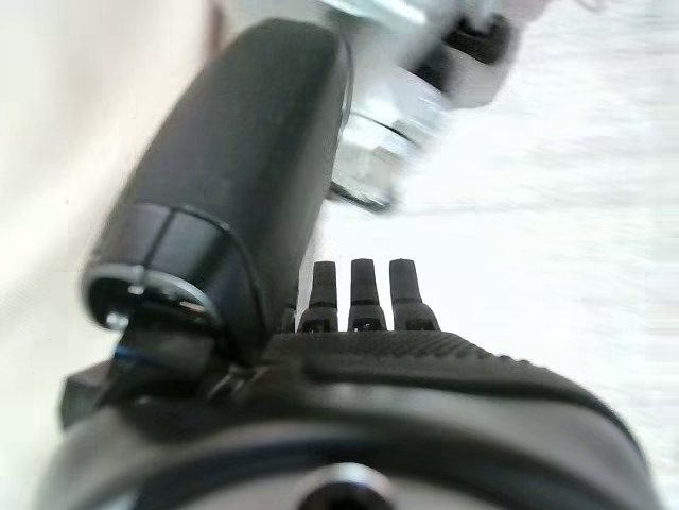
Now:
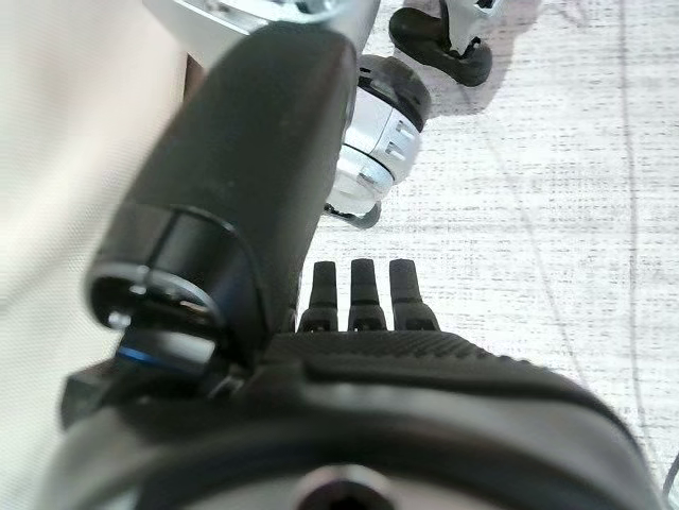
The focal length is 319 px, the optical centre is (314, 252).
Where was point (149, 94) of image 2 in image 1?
[172, 80]
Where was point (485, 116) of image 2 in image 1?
[510, 93]
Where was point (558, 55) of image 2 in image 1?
[585, 25]
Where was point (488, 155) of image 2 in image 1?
[514, 132]
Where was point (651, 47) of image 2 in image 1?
out of view
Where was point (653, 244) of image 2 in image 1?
out of view
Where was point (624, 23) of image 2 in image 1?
out of view
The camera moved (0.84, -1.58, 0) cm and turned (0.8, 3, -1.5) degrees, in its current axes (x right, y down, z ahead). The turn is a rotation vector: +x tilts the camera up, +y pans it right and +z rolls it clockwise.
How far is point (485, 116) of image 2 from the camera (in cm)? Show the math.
In image 1: (510, 93)
Lens distortion: small
Corrected for the turn = (510, 93) rotated by (-0.8, -3, 1.5) degrees = (490, 108)
Shift in y = 108 - 116 = -8 px, too small to triangulate
Depth ≈ 55.8 cm
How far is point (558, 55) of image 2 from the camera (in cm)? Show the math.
In image 1: (585, 25)
Lens distortion: small
Corrected for the turn = (585, 25) rotated by (-0.8, -3, 1.5) degrees = (561, 47)
Shift in y = 47 - 55 = -8 px, too small to triangulate
Depth ≈ 53.6 cm
